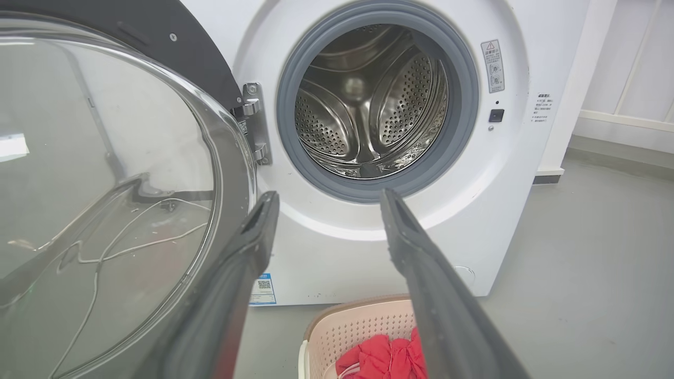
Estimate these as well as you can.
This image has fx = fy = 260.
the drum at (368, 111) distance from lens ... 0.809m
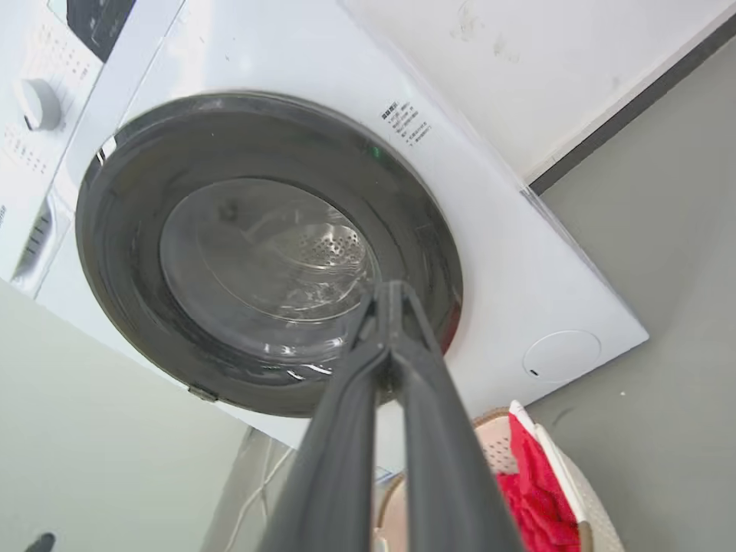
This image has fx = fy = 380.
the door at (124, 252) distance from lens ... 0.483m
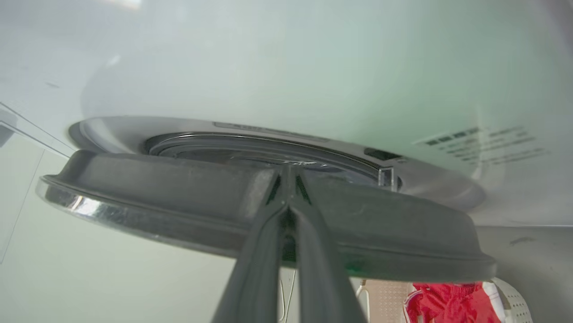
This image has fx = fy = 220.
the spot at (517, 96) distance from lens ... 0.069m
